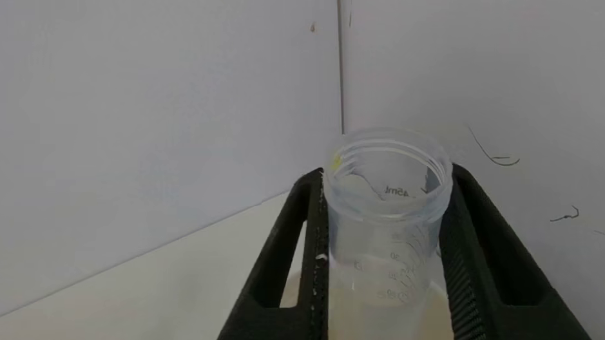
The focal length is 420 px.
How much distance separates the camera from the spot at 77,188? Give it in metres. Maybe 0.249 m.
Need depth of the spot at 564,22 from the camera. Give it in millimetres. I'd estimate 136 mm.
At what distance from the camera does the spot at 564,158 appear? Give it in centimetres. 15.4 cm, roughly.
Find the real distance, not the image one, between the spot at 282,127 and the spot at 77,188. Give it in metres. Around 0.128 m, point to point.
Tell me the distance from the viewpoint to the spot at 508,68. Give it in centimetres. Looks like 16.4 cm.
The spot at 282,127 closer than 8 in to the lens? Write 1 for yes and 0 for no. 0
